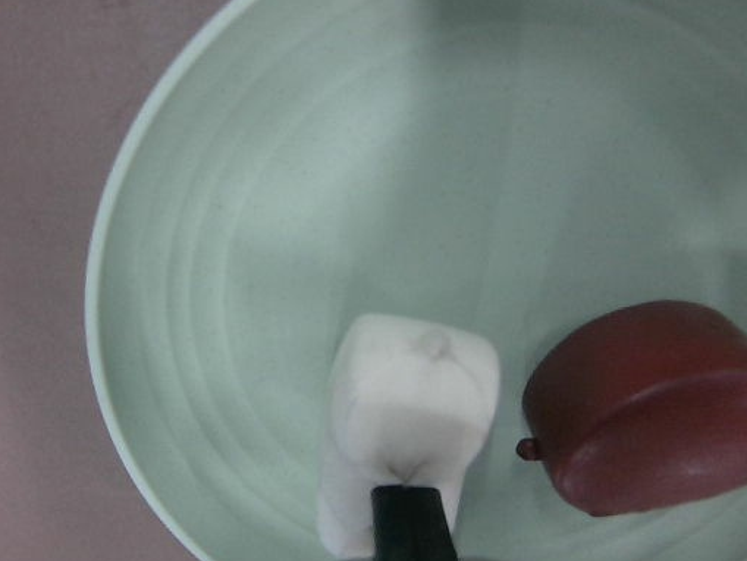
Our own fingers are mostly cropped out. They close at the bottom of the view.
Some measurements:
> Give the end-effector-frame move to the pale green plate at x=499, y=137, all three parts.
0.023 meters to the right, 0.093 meters up, 0.012 meters forward.
